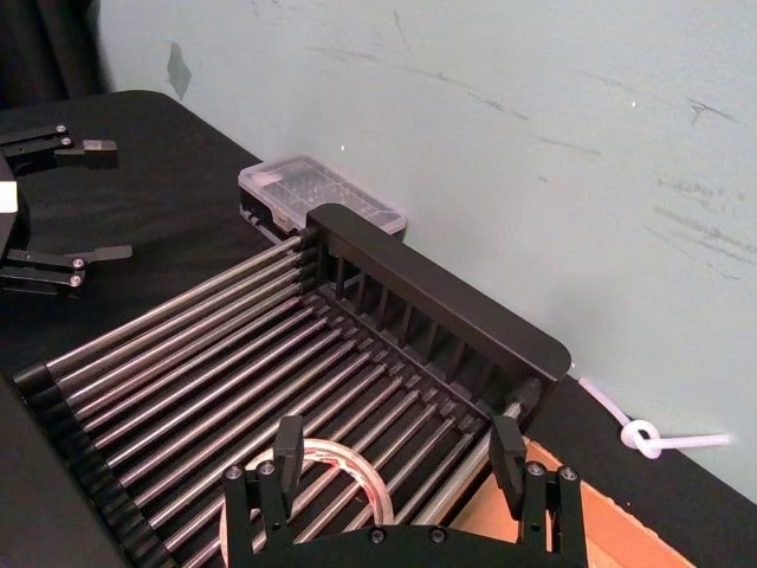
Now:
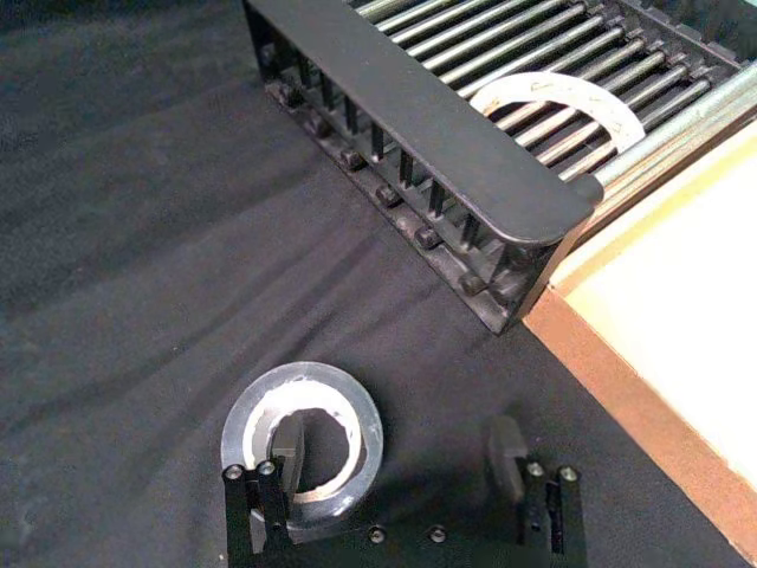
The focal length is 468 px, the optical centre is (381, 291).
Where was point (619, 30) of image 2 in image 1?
[400, 379]
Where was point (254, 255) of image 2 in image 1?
out of view
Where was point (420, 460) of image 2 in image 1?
out of view
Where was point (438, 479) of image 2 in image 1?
out of view
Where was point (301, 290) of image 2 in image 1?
out of view
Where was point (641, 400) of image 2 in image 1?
out of view
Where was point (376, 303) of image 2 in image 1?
out of view
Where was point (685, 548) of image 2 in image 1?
out of view
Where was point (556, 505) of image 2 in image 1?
on the gripper
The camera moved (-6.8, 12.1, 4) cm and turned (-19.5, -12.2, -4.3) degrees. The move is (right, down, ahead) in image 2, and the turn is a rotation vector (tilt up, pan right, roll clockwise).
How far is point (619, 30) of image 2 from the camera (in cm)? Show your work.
Match in image 1: (400, 379)
Lens distortion: small
With the camera's turn undone = (400, 379) rotated by (19.5, 12.2, 4.3) degrees = (502, 223)
Parallax in y = 223 - 30 = 193 px
Pixels from centre = 223 - 291 = -68 px
Depth = (focal length * move down - pixels from centre * move ahead) / parallax = (468 * 12.1 - (-68) * 4) / 193 = (5662.8 - (-272)) / 193 = 5934.8 / 193 = 30.8 cm
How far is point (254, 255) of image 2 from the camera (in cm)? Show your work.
Match in image 1: out of view, so can't triangulate
Estimated depth ~ 23.8 cm
